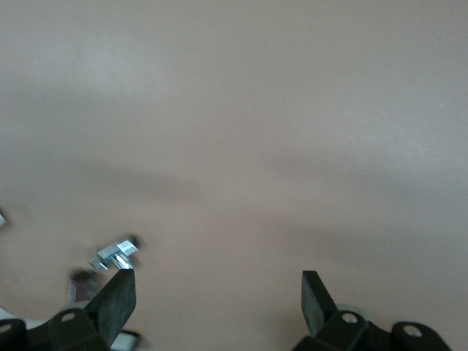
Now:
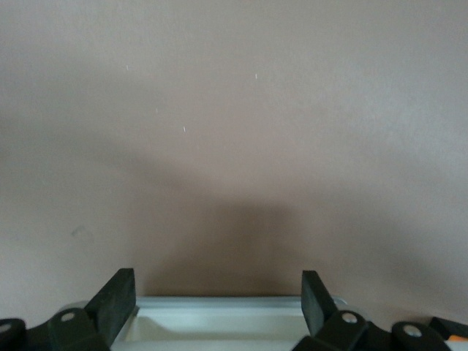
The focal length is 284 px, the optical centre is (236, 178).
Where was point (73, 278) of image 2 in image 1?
out of view
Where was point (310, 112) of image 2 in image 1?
[427, 271]
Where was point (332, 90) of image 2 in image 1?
[444, 251]
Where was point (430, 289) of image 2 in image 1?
out of view
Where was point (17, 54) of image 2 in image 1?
[186, 271]
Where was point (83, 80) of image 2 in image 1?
[237, 280]
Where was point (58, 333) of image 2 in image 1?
on the gripper
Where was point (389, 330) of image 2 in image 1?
on the gripper
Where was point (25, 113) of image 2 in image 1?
[193, 311]
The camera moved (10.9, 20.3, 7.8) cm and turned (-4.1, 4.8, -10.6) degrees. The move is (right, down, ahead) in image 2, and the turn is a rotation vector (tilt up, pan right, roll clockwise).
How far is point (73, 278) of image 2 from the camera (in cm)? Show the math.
Match in image 1: out of view, so can't triangulate
Depth by eye ≈ 35.9 cm
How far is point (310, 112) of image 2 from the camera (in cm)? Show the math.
Match in image 1: (427, 271)
Lens distortion: small
With the camera's turn undone = (427, 271) rotated by (4.1, -4.8, 10.6) degrees = (374, 274)
Parallax in y = 274 - 112 = 162 px
Pixels from centre = 274 - 178 = 96 px
Depth = (focal length · move down - pixels from centre · move ahead) / parallax = (284 · 20.3 - 96 · 7.8) / 162 = (5765.2 - 748.8) / 162 = 5016.4 / 162 = 31.0 cm
